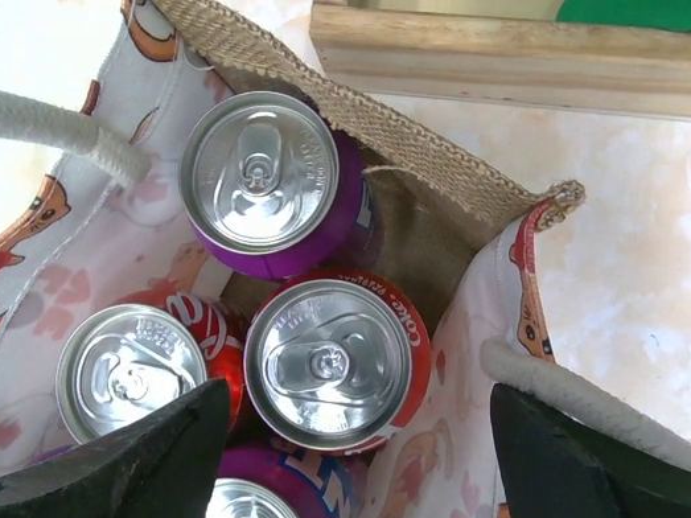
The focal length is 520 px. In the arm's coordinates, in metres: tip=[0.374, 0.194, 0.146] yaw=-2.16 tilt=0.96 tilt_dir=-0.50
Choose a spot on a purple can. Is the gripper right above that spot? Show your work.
Purple can: pixel (275, 192)
Going straight down, the gripper lands at: (367, 389)
Gap right in the picture ≈ -0.030 m
Gap up in the picture ≈ 0.063 m
Picture right, in the arm's axes = (cos(yaw), sin(yaw)) = (cos(-2.16), sin(-2.16)) = (-0.556, -0.831)
Picture up, in the arm's axes = (-sin(yaw), cos(yaw)) = (0.831, -0.556)
Move = gap right × picture right + gap up × picture up = -0.030 × (-0.556, -0.831) + 0.063 × (0.831, -0.556) = (0.069, -0.010) m
Goal = tip + move = (0.374, 0.194) + (0.069, -0.010) = (0.443, 0.184) m
Length of the move = √(0.069² + (-0.010)²) = 0.070 m
Lined up (within 0.02 m)? 0.070 ≥ 0.02, so no
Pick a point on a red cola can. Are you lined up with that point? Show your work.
Red cola can: pixel (337, 349)
Going straight down, the gripper lands at: (367, 389)
Gap right in the picture ≈ -0.008 m
Gap up in the picture ≈ 0.012 m
Picture right, in the arm's axes = (cos(yaw), sin(yaw)) = (cos(-2.16), sin(-2.16)) = (-0.556, -0.831)
Picture up, in the arm's axes = (-sin(yaw), cos(yaw)) = (0.831, -0.556)
Move = gap right × picture right + gap up × picture up = -0.008 × (-0.556, -0.831) + 0.012 × (0.831, -0.556) = (0.014, 0.000) m
Goal = tip + move = (0.374, 0.194) + (0.014, 0.000) = (0.388, 0.194) m
Length of the move = √(0.014² + 0.000²) = 0.014 m
Lined up (within 0.02 m)? 0.014 < 0.02, so yes
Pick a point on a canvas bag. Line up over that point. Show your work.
Canvas bag: pixel (102, 238)
Going straight down, the gripper lands at: (367, 389)
Gap right in the picture ≈ -0.090 m
Gap up in the picture ≈ 0.049 m
Picture right, in the arm's axes = (cos(yaw), sin(yaw)) = (cos(-2.16), sin(-2.16)) = (-0.556, -0.831)
Picture up, in the arm's axes = (-sin(yaw), cos(yaw)) = (0.831, -0.556)
Move = gap right × picture right + gap up × picture up = -0.090 × (-0.556, -0.831) + 0.049 × (0.831, -0.556) = (0.091, 0.048) m
Goal = tip + move = (0.374, 0.194) + (0.091, 0.048) = (0.465, 0.242) m
Length of the move = √(0.091² + 0.048²) = 0.103 m
Lined up before the move (within 0.02 m)? 0.103 ≥ 0.02, so no
